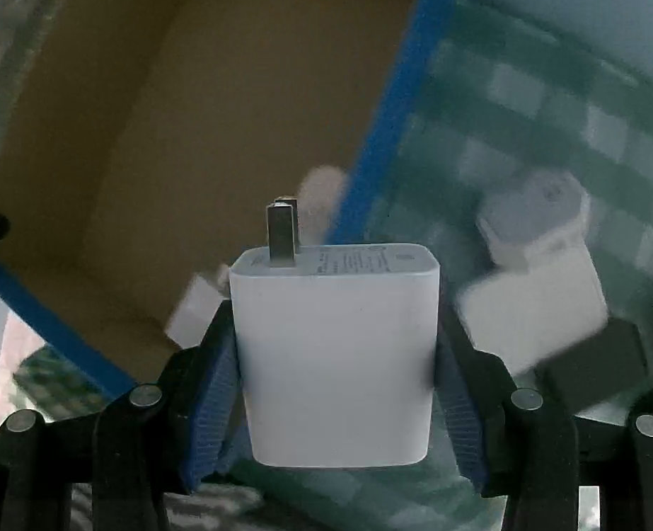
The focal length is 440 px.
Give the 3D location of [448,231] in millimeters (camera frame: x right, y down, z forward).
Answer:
(80, -21, 277)

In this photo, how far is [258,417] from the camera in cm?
11.2

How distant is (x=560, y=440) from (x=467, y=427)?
0.020m

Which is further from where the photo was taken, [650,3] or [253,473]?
[253,473]

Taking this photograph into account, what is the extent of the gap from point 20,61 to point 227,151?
475 mm

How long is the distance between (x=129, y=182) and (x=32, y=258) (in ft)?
0.343

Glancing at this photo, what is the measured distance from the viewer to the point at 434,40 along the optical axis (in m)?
0.247

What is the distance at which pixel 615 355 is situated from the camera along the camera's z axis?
0.726 feet

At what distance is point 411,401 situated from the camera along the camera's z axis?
10.8 centimetres

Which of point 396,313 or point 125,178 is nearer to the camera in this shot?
point 396,313

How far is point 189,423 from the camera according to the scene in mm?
77

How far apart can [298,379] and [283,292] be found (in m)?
0.023

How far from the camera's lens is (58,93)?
0.258 m

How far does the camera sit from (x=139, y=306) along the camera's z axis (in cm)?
33.3

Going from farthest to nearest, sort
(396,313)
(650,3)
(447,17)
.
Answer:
(447,17) → (650,3) → (396,313)

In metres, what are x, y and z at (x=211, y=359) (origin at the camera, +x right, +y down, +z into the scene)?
(-0.026, 0.021, 0.094)

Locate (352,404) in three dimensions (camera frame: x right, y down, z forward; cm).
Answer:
(0.6, 3.6, 10.9)

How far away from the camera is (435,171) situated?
0.914 ft

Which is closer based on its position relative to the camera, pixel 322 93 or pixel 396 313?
pixel 396 313

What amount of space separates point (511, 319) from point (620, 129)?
6.21 inches

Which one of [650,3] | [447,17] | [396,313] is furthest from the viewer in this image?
[447,17]

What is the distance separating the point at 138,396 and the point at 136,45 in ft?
1.060

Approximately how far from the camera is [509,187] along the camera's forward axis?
25.9cm
